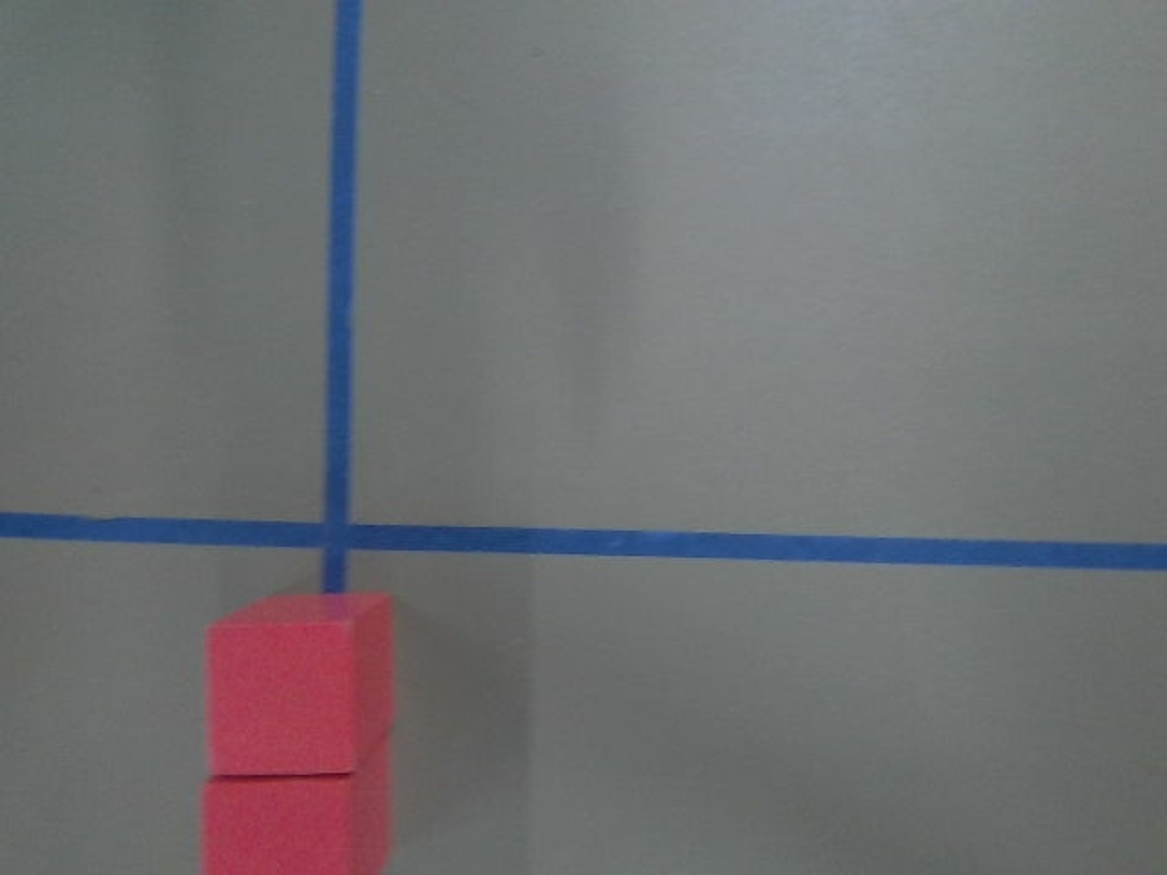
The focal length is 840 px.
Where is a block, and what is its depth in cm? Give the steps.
Location: (298, 664)
Endpoints: (209, 686), (391, 682)
Span in pixels = sqrt((391 - 209)^2 + (686 - 682)^2) = 182 px
Real span ≈ 6.5 cm
Depth = focal length * real span / span in pixels = 840 * 6.5 / 182 = 30.0 cm
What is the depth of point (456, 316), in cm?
32.7
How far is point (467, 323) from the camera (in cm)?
32.7
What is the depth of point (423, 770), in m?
0.329
